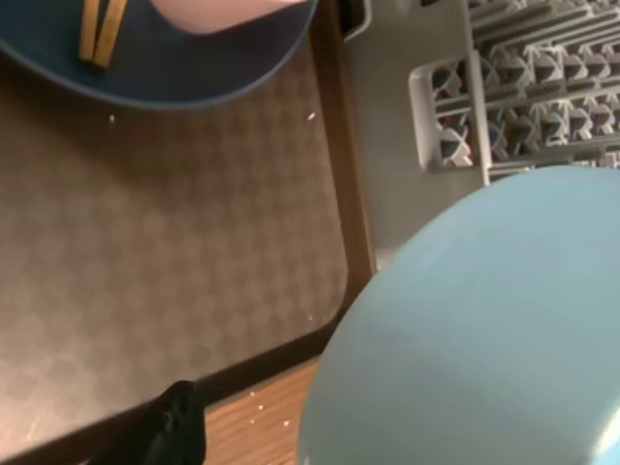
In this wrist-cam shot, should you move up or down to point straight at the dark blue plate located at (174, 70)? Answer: up
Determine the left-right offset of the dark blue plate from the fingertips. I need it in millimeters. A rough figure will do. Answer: left 64 mm
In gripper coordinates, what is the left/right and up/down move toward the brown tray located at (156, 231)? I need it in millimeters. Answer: left 75 mm and down 50 mm
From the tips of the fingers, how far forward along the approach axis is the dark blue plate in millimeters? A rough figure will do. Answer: 203 mm
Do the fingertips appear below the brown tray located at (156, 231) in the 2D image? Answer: yes
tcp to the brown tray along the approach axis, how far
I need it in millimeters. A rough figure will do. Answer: 173 mm
